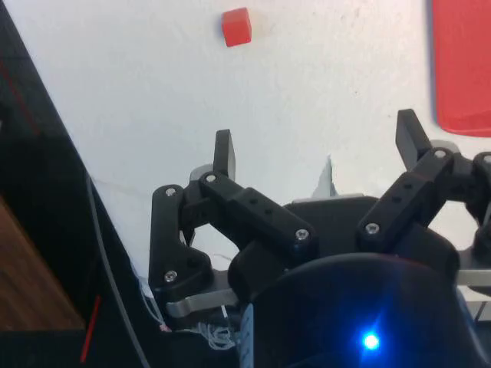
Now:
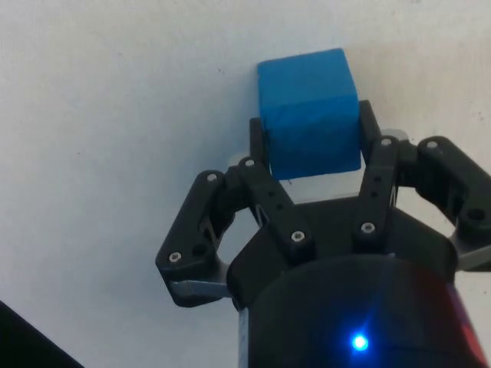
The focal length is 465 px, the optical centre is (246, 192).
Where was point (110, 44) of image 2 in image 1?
out of view
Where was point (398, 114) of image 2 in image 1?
out of view
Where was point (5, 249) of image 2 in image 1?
out of view
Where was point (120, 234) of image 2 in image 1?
out of view
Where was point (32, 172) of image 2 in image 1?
out of view
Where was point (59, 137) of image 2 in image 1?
out of view
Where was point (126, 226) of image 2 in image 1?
out of view
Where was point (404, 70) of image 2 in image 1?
out of view
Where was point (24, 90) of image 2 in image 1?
out of view
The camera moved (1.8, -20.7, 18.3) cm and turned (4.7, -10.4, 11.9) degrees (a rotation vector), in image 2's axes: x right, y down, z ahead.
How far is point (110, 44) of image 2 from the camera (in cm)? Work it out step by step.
In image 1: out of view, so can't triangulate
Depth by eye ~ 26.7 cm
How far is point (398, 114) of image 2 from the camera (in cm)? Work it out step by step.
In image 1: out of view, so can't triangulate
Depth by eye ~ 29.2 cm
